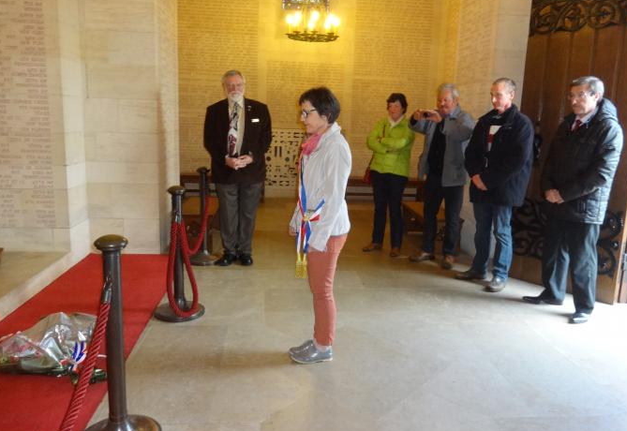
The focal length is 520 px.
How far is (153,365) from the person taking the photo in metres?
3.05

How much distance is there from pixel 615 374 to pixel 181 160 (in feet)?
24.8

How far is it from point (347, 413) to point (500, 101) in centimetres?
286

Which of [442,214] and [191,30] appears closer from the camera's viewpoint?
[442,214]

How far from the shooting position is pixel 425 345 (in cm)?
343

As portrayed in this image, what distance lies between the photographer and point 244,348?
3313 mm

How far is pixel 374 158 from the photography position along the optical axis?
549 cm

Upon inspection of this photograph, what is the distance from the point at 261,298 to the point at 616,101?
3208 mm

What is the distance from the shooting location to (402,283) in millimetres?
4660

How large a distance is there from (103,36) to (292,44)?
4574 millimetres

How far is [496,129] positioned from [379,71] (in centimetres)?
506

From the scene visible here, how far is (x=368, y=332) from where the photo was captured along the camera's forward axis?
361cm

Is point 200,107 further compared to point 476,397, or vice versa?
point 200,107

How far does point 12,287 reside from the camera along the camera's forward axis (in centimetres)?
377

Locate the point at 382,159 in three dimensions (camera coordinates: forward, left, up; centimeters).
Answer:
(534, -71, 57)

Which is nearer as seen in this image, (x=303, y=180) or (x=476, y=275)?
(x=303, y=180)

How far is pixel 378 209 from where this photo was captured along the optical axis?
5.56 m

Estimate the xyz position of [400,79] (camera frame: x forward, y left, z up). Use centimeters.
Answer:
(914, -153, 240)

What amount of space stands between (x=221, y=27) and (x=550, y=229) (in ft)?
21.6

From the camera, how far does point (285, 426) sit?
2.50 m

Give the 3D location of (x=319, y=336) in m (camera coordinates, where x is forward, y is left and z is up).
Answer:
(3.11, -0.03, -0.72)

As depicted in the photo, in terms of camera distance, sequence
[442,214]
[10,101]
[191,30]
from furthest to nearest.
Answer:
[191,30]
[442,214]
[10,101]

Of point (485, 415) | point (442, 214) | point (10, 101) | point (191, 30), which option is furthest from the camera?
point (191, 30)
